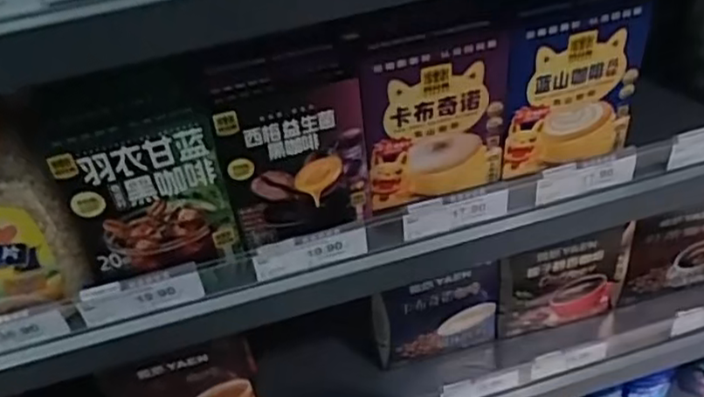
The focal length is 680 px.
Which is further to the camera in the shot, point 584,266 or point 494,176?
point 584,266

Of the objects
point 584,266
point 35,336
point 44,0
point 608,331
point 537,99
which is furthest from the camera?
point 608,331

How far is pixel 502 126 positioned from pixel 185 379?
1.464 feet

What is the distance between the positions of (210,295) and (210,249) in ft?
0.134

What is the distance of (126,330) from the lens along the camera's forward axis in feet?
1.917

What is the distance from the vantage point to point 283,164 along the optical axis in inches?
22.50

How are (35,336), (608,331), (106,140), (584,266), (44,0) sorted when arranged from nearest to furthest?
(44,0) → (106,140) → (35,336) → (584,266) → (608,331)

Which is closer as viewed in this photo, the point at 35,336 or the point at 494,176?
the point at 35,336

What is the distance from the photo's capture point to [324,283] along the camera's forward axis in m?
0.606

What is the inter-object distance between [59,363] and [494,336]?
21.16 inches

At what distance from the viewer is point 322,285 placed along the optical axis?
60.7 cm

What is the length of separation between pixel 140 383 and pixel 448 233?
1.282 ft

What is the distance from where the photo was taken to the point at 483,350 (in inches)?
34.76

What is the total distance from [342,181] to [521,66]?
0.186 metres

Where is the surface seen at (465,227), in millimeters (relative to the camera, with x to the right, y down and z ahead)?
(105, 27, 623)

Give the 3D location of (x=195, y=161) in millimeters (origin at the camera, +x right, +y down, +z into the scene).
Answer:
(-126, -30, 545)

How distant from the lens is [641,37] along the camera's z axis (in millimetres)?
629

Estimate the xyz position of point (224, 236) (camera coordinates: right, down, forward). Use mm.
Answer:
(-113, 34, 605)

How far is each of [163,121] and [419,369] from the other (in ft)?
1.663

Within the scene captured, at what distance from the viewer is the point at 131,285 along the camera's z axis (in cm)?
56.7

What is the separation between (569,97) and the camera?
0.634 m

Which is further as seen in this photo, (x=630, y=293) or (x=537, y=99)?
(x=630, y=293)

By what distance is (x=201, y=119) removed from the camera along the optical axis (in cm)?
52.6
